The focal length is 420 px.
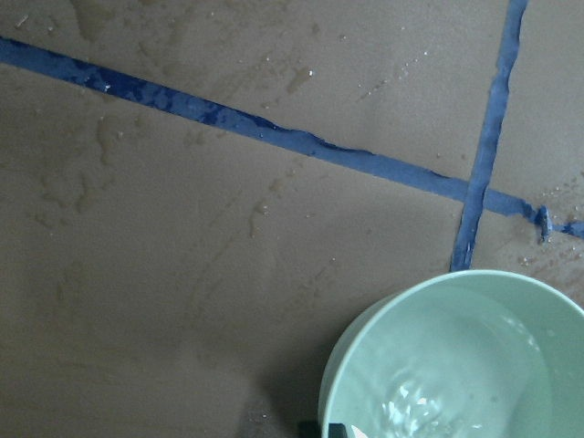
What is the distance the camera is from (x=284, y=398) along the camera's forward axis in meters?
0.181

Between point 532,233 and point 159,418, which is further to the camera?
point 532,233

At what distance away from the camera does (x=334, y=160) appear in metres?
0.187

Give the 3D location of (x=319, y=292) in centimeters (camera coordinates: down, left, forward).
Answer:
(3.1, -1.2, 18.5)

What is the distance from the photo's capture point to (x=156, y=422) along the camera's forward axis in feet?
0.568

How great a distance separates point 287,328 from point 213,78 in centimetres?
11.1

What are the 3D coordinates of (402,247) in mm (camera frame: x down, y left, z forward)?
(12, -50, 191)

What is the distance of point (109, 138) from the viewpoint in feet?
0.567

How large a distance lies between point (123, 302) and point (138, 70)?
95 millimetres

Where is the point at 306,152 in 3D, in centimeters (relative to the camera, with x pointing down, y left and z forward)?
(-3.0, -0.6, 18.5)

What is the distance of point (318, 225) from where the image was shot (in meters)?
0.185

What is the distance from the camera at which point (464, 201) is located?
196 mm

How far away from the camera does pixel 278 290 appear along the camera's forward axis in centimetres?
18.2

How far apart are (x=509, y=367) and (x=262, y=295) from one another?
12.0 cm

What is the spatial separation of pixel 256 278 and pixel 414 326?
73 mm

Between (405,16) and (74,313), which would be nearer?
(74,313)

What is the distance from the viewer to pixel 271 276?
18.2 centimetres

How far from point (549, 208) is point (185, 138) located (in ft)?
0.566

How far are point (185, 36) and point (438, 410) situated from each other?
198 millimetres

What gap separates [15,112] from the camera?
16.8cm

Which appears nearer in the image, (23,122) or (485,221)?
(23,122)
